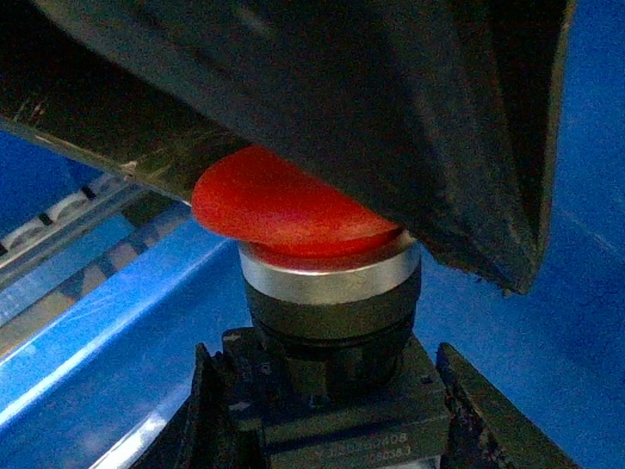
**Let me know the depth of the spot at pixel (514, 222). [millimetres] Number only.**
63

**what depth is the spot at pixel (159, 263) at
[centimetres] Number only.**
16.9

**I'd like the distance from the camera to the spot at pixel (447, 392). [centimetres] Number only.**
8.2

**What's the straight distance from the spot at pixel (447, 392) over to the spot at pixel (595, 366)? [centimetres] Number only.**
35.4

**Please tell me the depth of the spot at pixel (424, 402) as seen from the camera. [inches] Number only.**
3.2

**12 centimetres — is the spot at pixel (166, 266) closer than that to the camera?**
no

